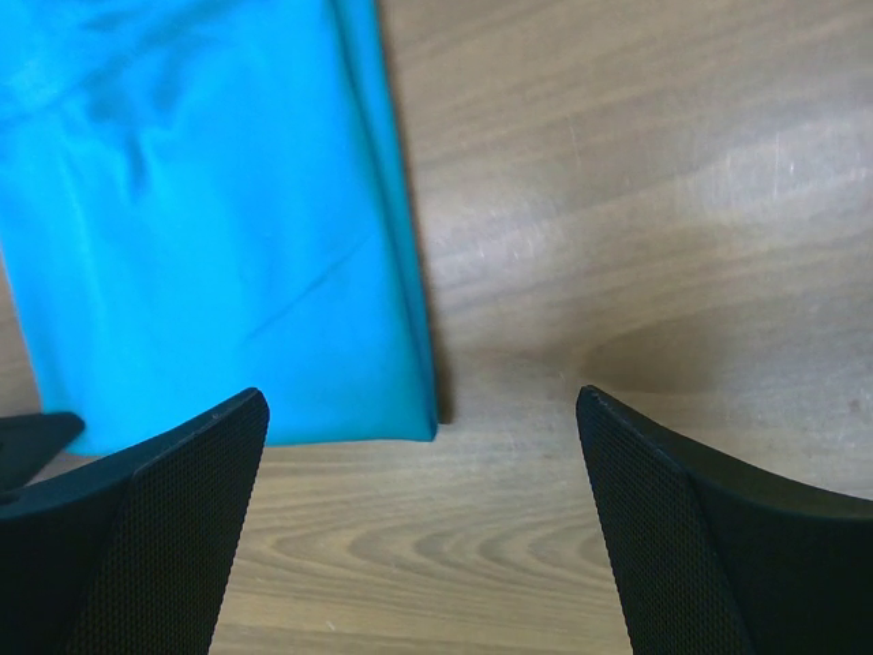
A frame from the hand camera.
How far does the camera sit from the teal cloth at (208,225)? 24.4 cm
I'm aiming for the teal cloth: left or right from here? left
